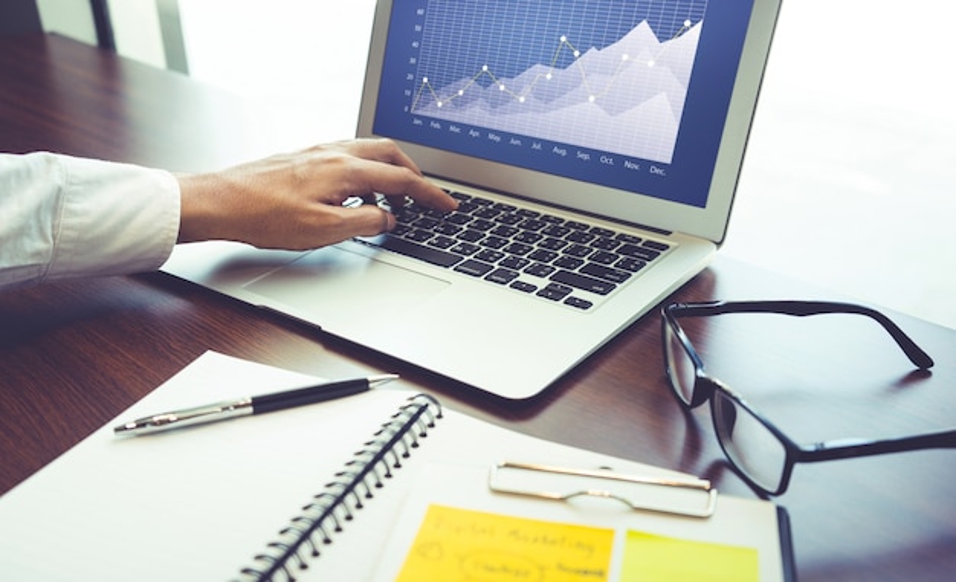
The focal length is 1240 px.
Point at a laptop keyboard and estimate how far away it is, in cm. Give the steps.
Position in the image: (519, 248)
Edges: (358, 239), (645, 266)
Span in pixels = √((645 - 358)² + (266 - 239)²) = 288 px
Actual span ≈ 20.4 cm
Depth = focal length · actual span / span in pixels = 1240 · 20.4 / 288 = 87.8 cm
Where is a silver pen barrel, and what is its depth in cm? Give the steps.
Position in the image: (187, 417)
Edges: (113, 431), (251, 405)
Span in pixels = √((251 - 113)² + (431 - 405)²) = 140 px
Actual span ≈ 7.6 cm
Depth = focal length · actual span / span in pixels = 1240 · 7.6 / 140 = 67.3 cm
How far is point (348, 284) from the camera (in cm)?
83.4
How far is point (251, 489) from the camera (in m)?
0.631
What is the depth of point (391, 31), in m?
1.036
